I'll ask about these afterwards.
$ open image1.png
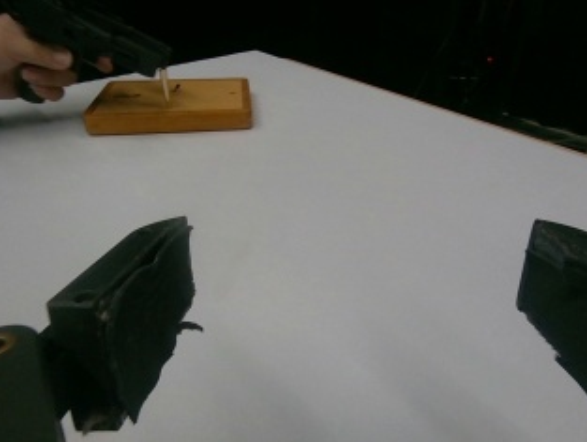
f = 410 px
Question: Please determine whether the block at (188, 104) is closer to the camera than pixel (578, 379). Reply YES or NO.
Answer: NO.

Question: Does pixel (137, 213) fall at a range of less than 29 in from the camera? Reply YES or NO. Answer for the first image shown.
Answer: YES.

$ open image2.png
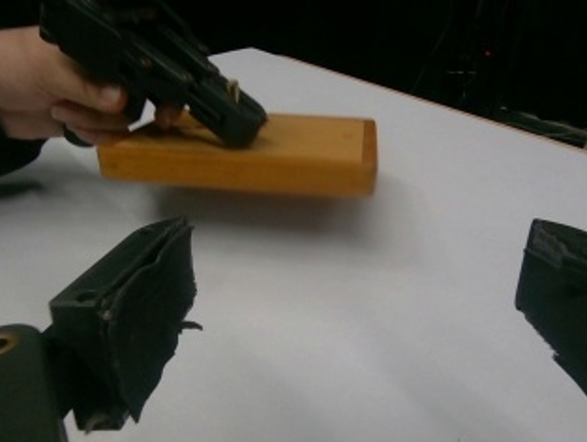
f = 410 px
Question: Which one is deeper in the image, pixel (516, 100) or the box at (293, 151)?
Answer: Pixel (516, 100).

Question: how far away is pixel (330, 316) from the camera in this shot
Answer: About 9.3 in.

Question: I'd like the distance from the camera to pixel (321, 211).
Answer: About 12.7 in.

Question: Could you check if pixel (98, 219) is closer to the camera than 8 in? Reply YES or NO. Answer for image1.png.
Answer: NO.

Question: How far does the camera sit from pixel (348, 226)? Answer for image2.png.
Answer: About 12.1 in.

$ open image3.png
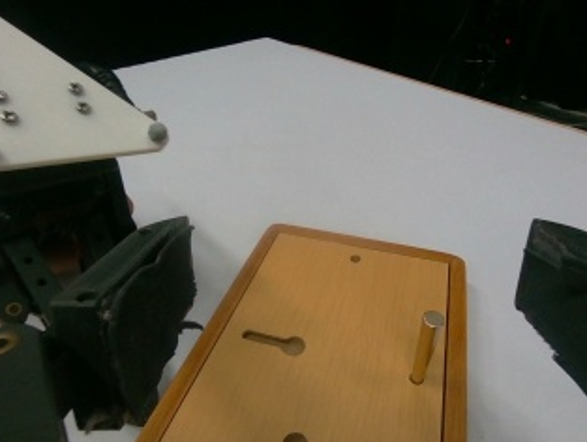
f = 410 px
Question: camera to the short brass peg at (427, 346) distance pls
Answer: About 6.2 in.

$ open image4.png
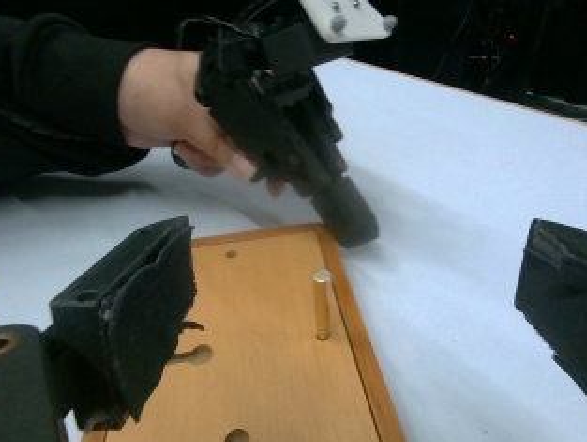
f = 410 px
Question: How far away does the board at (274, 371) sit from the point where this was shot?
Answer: About 8.0 in.

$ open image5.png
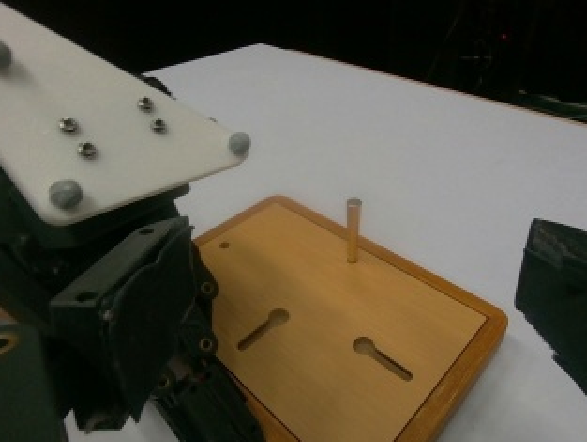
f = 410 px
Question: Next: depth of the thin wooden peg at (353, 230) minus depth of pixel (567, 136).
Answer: About -6.4 in.

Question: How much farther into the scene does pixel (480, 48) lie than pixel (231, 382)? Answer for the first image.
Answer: About 63.7 in.

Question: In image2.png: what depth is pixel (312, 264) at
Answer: About 10.8 in.

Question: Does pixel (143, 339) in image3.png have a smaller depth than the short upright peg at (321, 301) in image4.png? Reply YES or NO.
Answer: YES.

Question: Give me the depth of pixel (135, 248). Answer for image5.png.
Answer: About 3.2 in.

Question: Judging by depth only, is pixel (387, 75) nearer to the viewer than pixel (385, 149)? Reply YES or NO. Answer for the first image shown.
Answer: NO.

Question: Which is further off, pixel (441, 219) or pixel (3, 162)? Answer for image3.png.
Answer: Pixel (441, 219).

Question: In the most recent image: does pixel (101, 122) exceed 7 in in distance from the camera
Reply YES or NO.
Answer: NO.

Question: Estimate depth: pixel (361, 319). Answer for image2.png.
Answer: About 9.3 in.

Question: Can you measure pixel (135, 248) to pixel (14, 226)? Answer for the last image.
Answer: About 3.0 in.

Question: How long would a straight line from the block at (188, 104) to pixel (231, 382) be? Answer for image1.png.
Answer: About 13.2 in.

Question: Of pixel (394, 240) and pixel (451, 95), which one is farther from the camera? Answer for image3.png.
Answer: Pixel (451, 95).

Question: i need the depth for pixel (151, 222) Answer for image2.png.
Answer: About 12.4 in.

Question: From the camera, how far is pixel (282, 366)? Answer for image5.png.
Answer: About 7.2 in.

